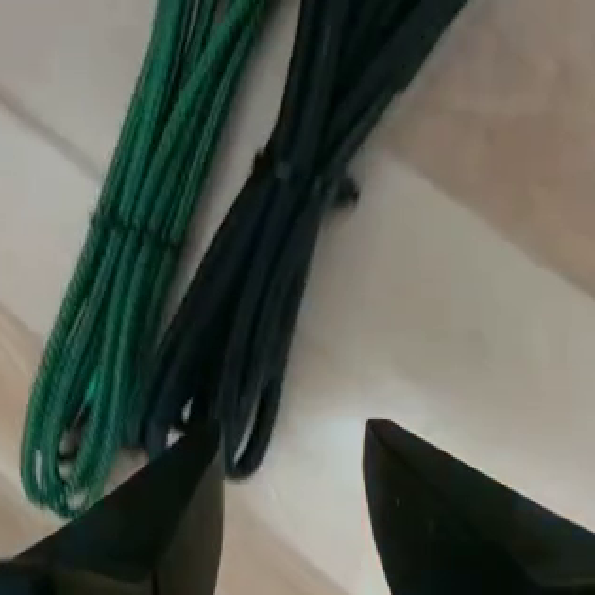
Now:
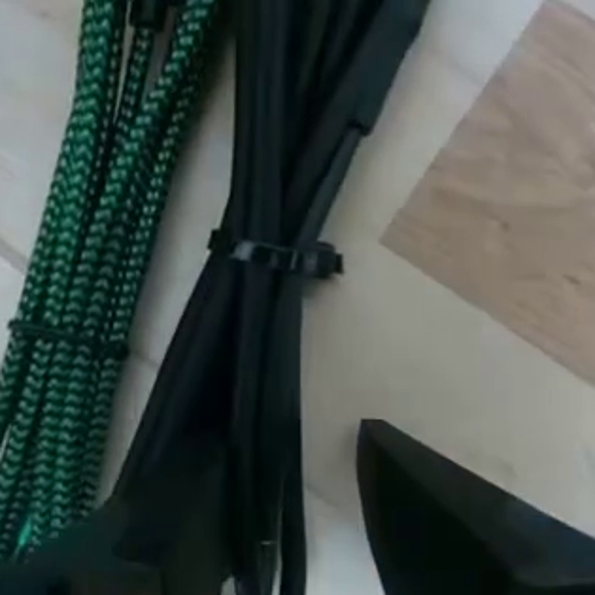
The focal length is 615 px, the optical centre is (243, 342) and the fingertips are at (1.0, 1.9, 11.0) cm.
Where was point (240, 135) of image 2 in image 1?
[295, 67]
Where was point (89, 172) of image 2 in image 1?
[160, 98]
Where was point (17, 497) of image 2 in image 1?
[87, 360]
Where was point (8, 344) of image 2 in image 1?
[88, 233]
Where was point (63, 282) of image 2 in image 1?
[134, 185]
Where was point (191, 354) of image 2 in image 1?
[226, 260]
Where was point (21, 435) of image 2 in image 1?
[94, 308]
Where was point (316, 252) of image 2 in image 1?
[338, 183]
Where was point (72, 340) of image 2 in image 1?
[139, 232]
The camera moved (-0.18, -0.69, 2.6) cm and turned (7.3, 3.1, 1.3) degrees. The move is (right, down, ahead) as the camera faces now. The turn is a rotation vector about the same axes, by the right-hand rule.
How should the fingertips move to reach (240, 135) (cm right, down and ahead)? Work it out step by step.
Same point in image 1: (295, 67)
Lens distortion: too large to triangulate
Depth by eye ≈ 9.8 cm
Right of the camera = (x − centre x) × depth / focal length = (240 − 243) × 9.8 / 615 = 0.0 cm
Down from the camera = (y − centre y) × depth / focal length = (135 − 342) × 9.8 / 615 = -3.3 cm
From the fingertips = (right, down, depth) − fingertips = (0.0, -3.3, 9.8) − (1.0, 1.9, 11.0) = (-1.0, -5.2, -1.2) cm
If I closed now, would that point be between the fingertips? no
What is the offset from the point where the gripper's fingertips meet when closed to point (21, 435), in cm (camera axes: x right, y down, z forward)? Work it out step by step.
Same point in image 1: (94, 308)
Lens distortion: small
Without the rotation = (94, 308) rotated by (-7.3, -3.1, -1.3) degrees = (58, 390)
Shift in y = 390 − 435 = -45 px
Pixels from centre = 390 − 342 = 48 px
Depth = (focal length × move down − pixels from centre × move ahead) / shift = (615 × (-0.69) − 48 × 2.6) / (-45) = (-424.35 − 124.8) / (-45) = -549.15 / (-45) = 12.2 cm
Right of the camera = (x − centre x) × depth / focal length = (21 − 243) × 12.2 / 615 = -4.4 cm
Down from the camera = (y − centre y) × depth / focal length = (435 − 342) × 12.2 / 615 = 1.8 cm
From the fingertips = (right, down, depth) − fingertips = (-4.4, 1.8, 12.2) − (1.0, 1.9, 11.0) = (-5.4, -0.1, 1.2) cm
If I closed now, would that point be between the fingertips? no
